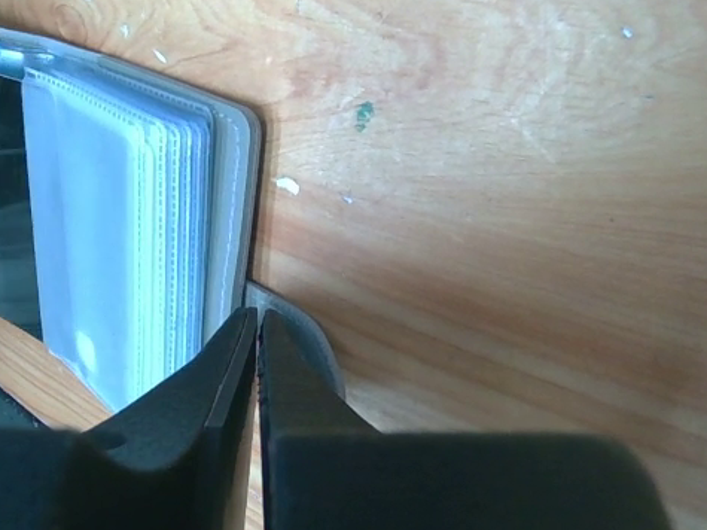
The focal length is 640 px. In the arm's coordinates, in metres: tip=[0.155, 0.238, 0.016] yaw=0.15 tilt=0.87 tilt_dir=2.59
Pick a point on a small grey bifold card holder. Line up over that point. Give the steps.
Small grey bifold card holder: pixel (96, 155)
Where the gripper would land: (272, 318)
Gap right in the picture ≈ -0.040 m
Gap up in the picture ≈ 0.036 m
Picture right, in the arm's axes = (cos(yaw), sin(yaw)) = (cos(0.15), sin(0.15)) = (0.989, 0.149)
Picture up, in the arm's axes = (-sin(yaw), cos(yaw)) = (-0.149, 0.989)
Move = gap right × picture right + gap up × picture up = -0.040 × (0.989, 0.149) + 0.036 × (-0.149, 0.989) = (-0.045, 0.030) m
Target = tip + move = (0.155, 0.238) + (-0.045, 0.030) = (0.110, 0.268) m
Length of the move = √((-0.045)² + 0.030²) = 0.054 m
Lined up already (within 0.02 m)? 0.054 ≥ 0.02, so no
